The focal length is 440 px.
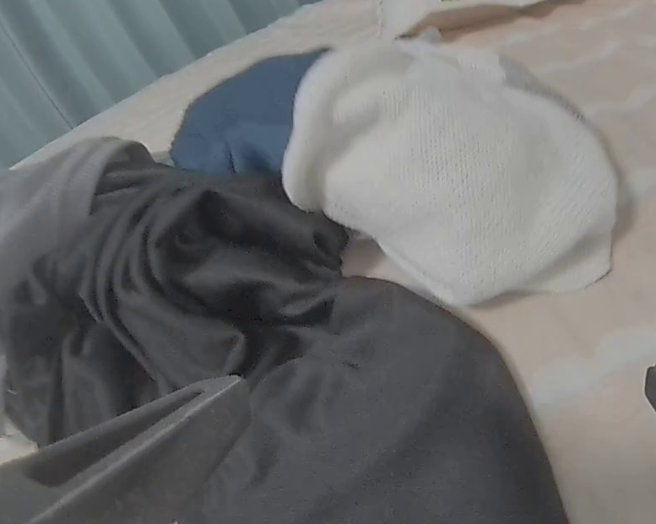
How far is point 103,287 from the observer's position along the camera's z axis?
0.242 meters

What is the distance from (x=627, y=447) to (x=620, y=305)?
0.197ft

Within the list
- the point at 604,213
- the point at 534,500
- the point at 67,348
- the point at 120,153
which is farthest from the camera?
the point at 120,153

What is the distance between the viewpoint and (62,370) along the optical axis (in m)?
0.248

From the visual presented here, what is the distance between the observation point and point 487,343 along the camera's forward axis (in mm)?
175

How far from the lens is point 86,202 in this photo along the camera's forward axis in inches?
10.95

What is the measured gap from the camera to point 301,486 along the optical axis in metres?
0.167

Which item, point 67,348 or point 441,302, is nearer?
point 441,302

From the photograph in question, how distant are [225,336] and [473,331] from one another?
11.2 cm

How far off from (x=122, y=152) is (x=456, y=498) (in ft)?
0.931

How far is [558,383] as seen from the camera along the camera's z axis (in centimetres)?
15.3

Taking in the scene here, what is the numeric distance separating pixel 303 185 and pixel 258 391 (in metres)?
0.094

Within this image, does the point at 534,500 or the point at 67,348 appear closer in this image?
the point at 534,500

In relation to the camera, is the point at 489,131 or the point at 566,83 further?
the point at 566,83

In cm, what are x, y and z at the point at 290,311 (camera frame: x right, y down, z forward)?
(-1.8, 2.4, 21.6)

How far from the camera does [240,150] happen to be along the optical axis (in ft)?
0.860

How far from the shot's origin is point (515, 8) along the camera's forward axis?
1.197 ft

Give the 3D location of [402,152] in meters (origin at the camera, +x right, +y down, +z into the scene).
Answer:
(0.029, -0.043, 0.168)

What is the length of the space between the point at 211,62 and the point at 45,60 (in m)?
0.931

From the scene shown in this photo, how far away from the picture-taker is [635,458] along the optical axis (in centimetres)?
12.1

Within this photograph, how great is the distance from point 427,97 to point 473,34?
290mm

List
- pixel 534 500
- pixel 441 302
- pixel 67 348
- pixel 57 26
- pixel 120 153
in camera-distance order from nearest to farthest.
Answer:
pixel 534 500 < pixel 441 302 < pixel 67 348 < pixel 120 153 < pixel 57 26

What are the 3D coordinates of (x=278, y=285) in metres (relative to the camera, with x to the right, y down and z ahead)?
(-0.024, 0.011, 0.216)
